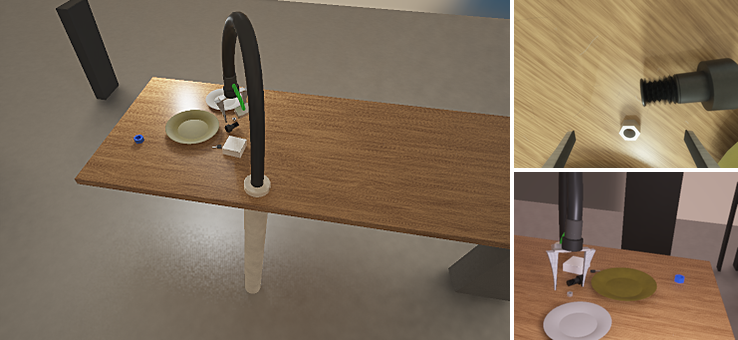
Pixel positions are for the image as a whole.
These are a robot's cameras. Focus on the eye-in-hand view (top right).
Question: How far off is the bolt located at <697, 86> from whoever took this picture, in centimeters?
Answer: 8.4 centimeters

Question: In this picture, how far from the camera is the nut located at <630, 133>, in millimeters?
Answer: 132 millimeters

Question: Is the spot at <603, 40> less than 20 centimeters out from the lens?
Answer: yep

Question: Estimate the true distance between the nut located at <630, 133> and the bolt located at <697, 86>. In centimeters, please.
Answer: 7.5 centimeters

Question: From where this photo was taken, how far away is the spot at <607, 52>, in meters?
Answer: 0.107 meters

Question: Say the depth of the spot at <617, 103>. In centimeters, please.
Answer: 12.4 centimeters

